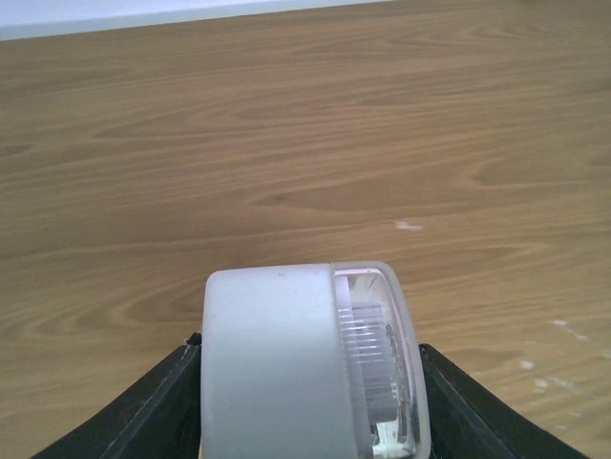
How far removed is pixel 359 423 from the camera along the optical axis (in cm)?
7.5

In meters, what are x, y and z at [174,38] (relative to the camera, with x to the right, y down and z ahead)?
(-0.131, -0.196, 0.374)

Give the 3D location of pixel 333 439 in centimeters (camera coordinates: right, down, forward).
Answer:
(0.6, 4.0, 7.3)

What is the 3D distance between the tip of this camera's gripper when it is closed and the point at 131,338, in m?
0.220

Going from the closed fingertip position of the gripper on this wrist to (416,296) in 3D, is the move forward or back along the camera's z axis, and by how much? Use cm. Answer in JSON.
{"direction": "forward", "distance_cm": 19.4}

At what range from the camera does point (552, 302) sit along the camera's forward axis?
292 mm

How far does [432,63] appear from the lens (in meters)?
0.375

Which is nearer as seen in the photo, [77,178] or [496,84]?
[77,178]

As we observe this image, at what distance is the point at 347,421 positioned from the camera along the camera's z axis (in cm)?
7.4

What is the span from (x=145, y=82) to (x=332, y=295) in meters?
0.347

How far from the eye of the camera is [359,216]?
1.023 feet

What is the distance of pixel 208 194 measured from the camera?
12.35 inches

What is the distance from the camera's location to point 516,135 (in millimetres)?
348

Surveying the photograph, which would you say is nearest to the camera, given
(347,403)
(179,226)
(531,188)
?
(347,403)

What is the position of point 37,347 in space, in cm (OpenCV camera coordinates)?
(-19.1, 8.2, 26.5)

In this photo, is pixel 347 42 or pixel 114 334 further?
pixel 347 42

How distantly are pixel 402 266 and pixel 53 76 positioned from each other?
0.365m

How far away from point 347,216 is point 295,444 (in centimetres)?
24.8

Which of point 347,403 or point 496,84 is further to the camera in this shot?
point 496,84

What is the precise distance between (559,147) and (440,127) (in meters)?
0.113

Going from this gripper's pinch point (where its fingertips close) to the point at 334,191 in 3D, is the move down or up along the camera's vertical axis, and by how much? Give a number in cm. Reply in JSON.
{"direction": "up", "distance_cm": 7.0}

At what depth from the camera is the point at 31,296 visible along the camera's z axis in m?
0.278

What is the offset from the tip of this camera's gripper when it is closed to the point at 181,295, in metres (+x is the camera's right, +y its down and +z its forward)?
(-0.093, 0.012, 0.188)

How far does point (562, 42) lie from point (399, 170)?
0.249m

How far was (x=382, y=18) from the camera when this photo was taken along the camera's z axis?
0.395m

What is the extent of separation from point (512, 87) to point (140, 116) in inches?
14.12

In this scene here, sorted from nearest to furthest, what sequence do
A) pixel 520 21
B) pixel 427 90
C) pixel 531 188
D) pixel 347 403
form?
pixel 347 403 < pixel 531 188 < pixel 427 90 < pixel 520 21
